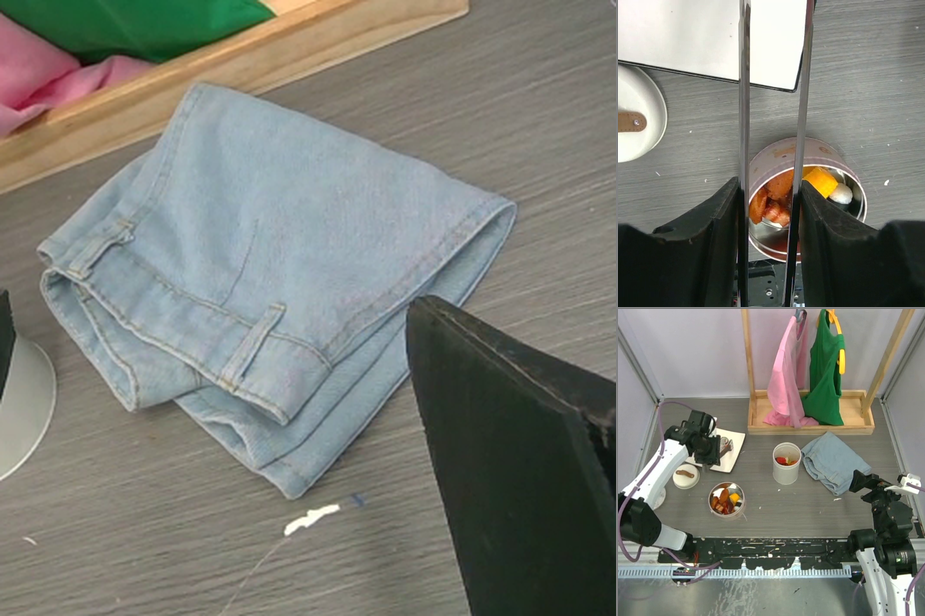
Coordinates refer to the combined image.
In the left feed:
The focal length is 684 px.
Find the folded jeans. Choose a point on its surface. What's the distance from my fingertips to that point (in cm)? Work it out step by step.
Where the fingertips would meet: at (206, 308), depth ≈ 14.9 cm
Folded jeans: at (276, 238), depth ≈ 43.2 cm
Ahead = object depth − fingertip depth = 43.2 − 14.9 = 28.3 cm
Right of the fingertips ≈ 4.0 cm
Down from the fingertips ≈ -1.0 cm
Distance = √(ahead² + right² + down²) = √(28.3² + 4.0² + (-1.0)²) = 28.6 cm
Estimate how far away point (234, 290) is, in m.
0.423
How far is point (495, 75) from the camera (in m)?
0.459
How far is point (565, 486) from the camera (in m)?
0.082
